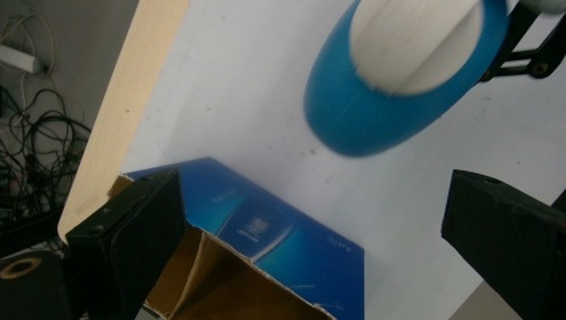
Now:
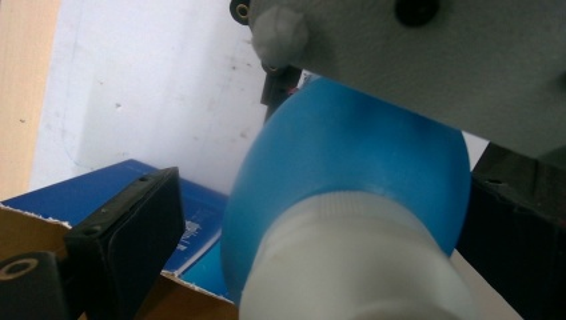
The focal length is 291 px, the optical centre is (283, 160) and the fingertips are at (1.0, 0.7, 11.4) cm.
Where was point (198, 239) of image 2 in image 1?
[267, 235]
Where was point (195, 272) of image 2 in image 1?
[267, 262]
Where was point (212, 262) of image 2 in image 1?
[281, 257]
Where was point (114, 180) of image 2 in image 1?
[191, 173]
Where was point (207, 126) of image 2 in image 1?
[282, 138]
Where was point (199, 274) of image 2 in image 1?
[270, 264]
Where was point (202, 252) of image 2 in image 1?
[271, 247]
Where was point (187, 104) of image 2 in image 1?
[267, 117]
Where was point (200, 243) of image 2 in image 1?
[269, 239]
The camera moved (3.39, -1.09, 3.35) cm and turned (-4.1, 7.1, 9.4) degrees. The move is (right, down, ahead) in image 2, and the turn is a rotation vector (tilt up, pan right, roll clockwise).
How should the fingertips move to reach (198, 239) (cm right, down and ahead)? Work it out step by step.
In image 1: (267, 235)
Lens distortion: small
With the camera's turn undone = (267, 235) rotated by (4.1, -7.1, -9.4) degrees = (242, 219)
Disparity in x = 242 − 198 = 44 px
Pixels from centre = 242 − 283 = -41 px
Depth = (focal length × move right − pixels from centre × move ahead) / disparity = (291 × 3.39 − (-41) × 3.35) / 44 = (986.49 − (-137.35)) / 44 = 1123.84 / 44 = 25.5 cm
Right of the camera = (x − centre x) × depth / focal length = (198 − 283) × 25.5 / 291 = -7.4 cm
Down from the camera = (y − centre y) × depth / focal length = (239 − 160) × 25.5 / 291 = 6.9 cm
From the fingertips = (right, down, depth) − fingertips = (-7.4, 6.9, 25.5) − (1.0, 0.7, 11.4) = (-8.4, 6.2, 14.1) cm
Between the fingers? no
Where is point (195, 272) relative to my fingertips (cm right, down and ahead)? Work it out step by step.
In image 1: (267, 262)
Lens distortion: small
With the camera's turn undone = (267, 262) rotated by (4.1, -7.1, -9.4) degrees = (246, 244)
Disparity in x = 246 − 195 = 51 px
Pixels from centre = 246 − 283 = -37 px
Depth = (focal length × move right − pixels from centre × move ahead) / disparity = (291 × 3.39 − (-37) × 3.35) / 51 = (986.49 − (-123.95)) / 51 = 1110.44 / 51 = 21.8 cm
Right of the camera = (x − centre x) × depth / focal length = (195 − 283) × 21.8 / 291 = -6.6 cm
Down from the camera = (y − centre y) × depth / focal length = (272 − 160) × 21.8 / 291 = 8.4 cm
From the fingertips = (right, down, depth) − fingertips = (-6.6, 8.4, 21.8) − (1.0, 0.7, 11.4) = (-7.6, 7.7, 10.4) cm
Between the fingers? no
